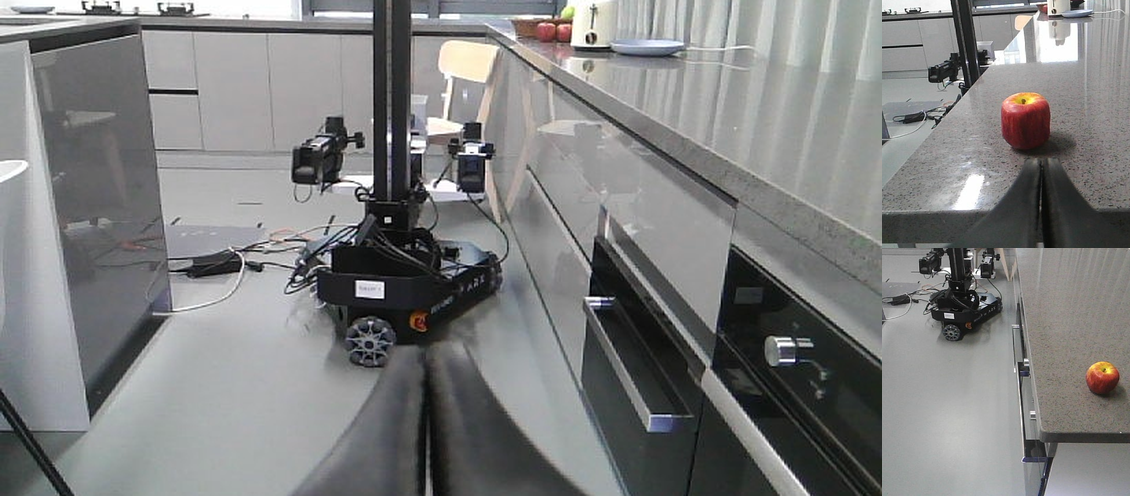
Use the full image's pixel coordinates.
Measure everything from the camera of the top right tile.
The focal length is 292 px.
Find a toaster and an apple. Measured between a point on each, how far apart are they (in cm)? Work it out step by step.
Toaster: pixel (1057, 2), depth ~ 214.5 cm
Apple: pixel (1026, 122), depth ~ 34.2 cm
Offset in the image plane ~ 78.0 cm
Depth offset = 214.5 - 34.2 = 180.3 cm
Total distance = sqrt(offset in the image plane**2 + depth offset**2) = sqrt(78.0**2 + 180.3**2) = 196.4 cm
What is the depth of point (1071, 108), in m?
0.498
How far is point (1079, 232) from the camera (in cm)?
6.9
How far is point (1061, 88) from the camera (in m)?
0.612
